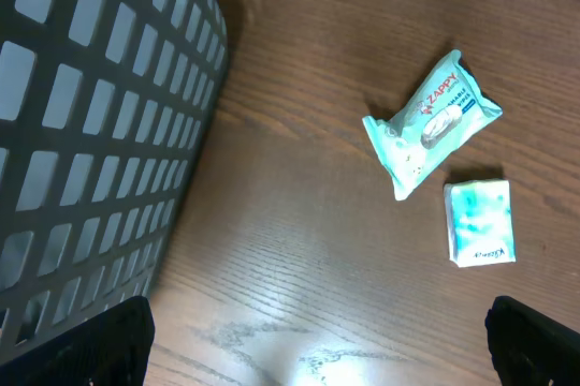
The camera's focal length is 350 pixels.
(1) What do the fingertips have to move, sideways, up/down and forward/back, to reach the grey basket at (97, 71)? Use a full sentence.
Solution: Using the gripper's own axes, the move from the fingertips to the grey basket is 100 millimeters left, 53 millimeters up and 95 millimeters forward.
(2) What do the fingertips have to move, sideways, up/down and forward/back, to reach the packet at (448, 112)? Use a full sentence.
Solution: Using the gripper's own axes, the move from the fingertips to the packet at (448, 112) is 112 millimeters right, 4 millimeters up and 228 millimeters forward.
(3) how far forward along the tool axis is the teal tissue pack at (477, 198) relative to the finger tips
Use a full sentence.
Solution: The remaining forward travel before the fingers are even with the teal tissue pack at (477, 198) is 204 millimeters.
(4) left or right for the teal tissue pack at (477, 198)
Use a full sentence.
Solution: In this image, the teal tissue pack at (477, 198) sits on the gripper's right.
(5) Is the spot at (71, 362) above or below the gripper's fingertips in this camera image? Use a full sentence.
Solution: The spot at (71, 362) appears below the gripper's fingertips in the camera image.
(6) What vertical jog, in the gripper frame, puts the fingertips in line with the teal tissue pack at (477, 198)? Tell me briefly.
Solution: Shift 67 millimeters down.
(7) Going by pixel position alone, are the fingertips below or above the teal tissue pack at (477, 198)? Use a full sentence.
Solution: In the picture, the fingertips are below the teal tissue pack at (477, 198).
